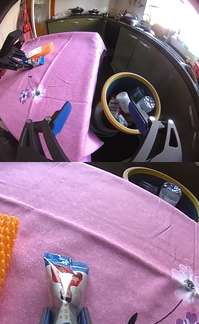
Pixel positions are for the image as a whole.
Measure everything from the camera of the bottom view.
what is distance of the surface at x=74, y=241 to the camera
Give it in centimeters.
16.7 cm

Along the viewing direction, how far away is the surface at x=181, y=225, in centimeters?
23.3 cm

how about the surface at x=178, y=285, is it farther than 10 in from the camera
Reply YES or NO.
NO

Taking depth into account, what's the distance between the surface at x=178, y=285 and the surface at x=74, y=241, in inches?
4.7 in

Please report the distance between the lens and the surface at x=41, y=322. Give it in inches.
3.4 in

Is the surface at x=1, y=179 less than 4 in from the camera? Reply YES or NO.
NO

